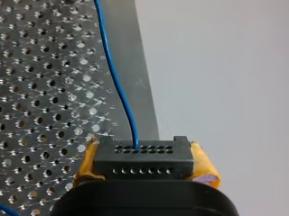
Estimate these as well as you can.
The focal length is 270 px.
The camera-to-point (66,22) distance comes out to 31.6 cm.
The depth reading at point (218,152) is 34.5 cm.
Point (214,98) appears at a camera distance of 34.6 cm.
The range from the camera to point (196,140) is 34.0 cm.
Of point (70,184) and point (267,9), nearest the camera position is point (70,184).
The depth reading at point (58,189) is 29.9 cm.
